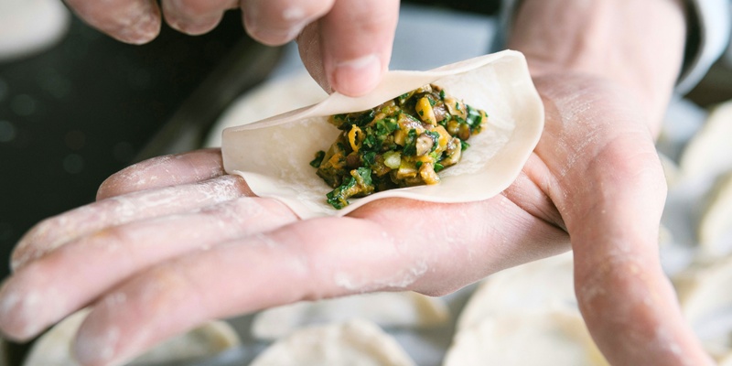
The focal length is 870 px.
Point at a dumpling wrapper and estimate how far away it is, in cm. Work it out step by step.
Pixel: (460, 182)
Edge pixels: (224, 166), (543, 111)
Span in pixels = √((543 - 224)² + (166 - 111)²) = 324 px
Physical span ≈ 9.1 cm
Depth = focal length × physical span / span in pixels = 870 × 9.1 / 324 = 24.4 cm
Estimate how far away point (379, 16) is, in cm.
19.4
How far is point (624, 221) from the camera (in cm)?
19.7
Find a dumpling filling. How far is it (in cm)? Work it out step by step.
Pixel: (396, 145)
Edge pixels: (319, 176), (480, 110)
Span in pixels = √((480 - 319)² + (176 - 110)²) = 174 px
Physical span ≈ 4.7 cm
Depth = focal length × physical span / span in pixels = 870 × 4.7 / 174 = 23.5 cm
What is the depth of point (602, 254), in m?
0.194
